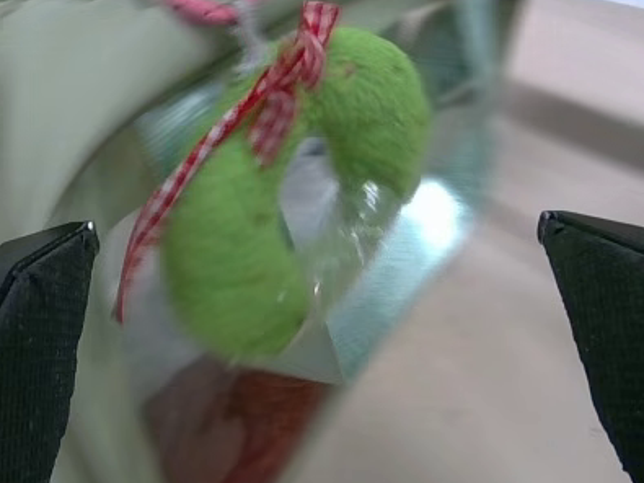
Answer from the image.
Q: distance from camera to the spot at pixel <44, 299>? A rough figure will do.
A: 8 cm
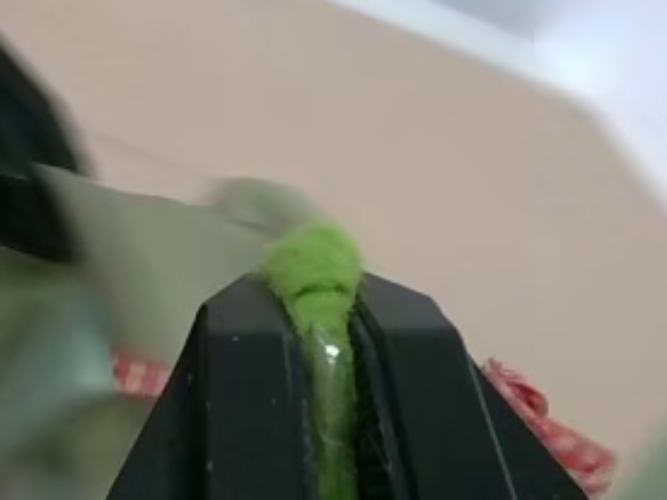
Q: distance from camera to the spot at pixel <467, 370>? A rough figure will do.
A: 8 cm
